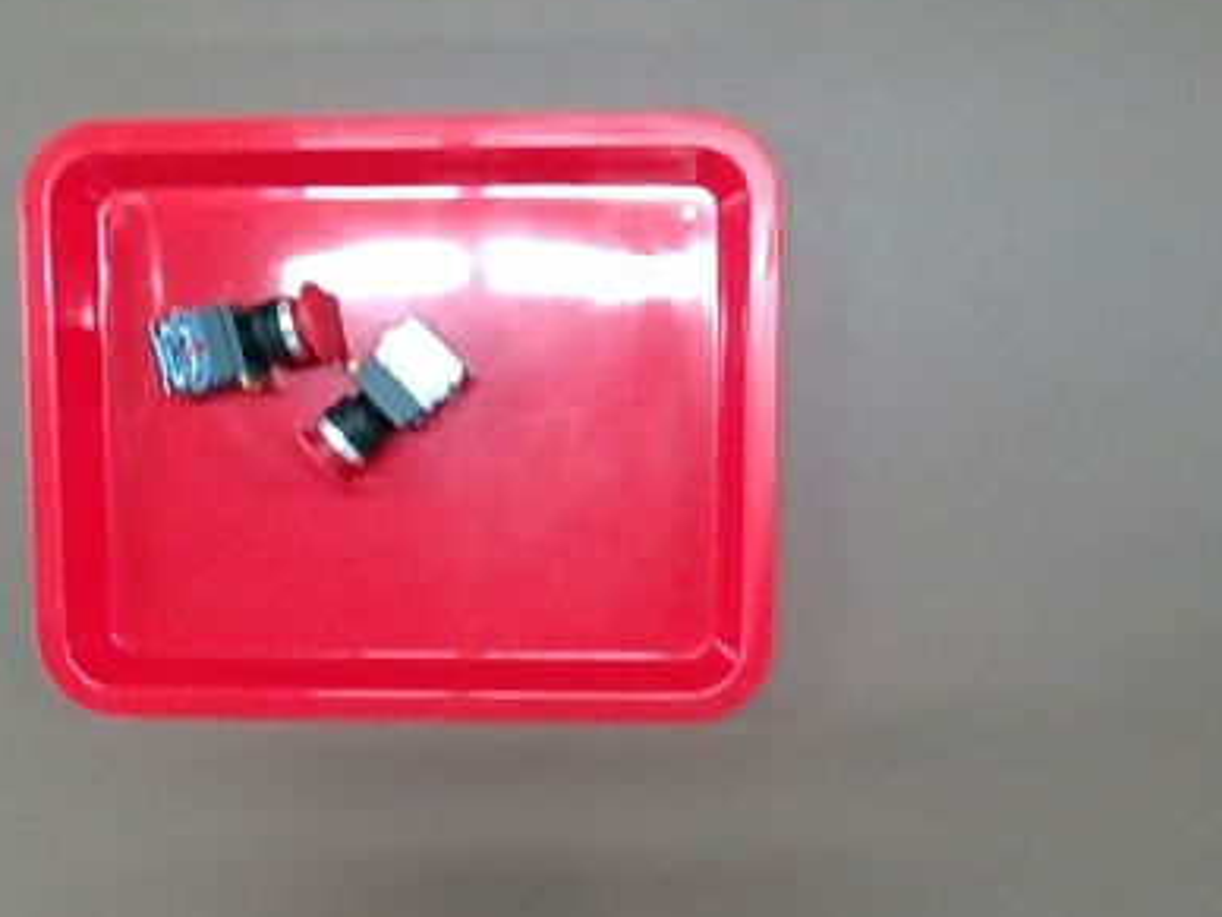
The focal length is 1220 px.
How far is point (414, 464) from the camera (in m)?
0.565
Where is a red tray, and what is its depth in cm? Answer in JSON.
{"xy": [549, 556], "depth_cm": 56.6}
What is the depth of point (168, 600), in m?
0.574
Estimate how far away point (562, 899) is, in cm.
58.3
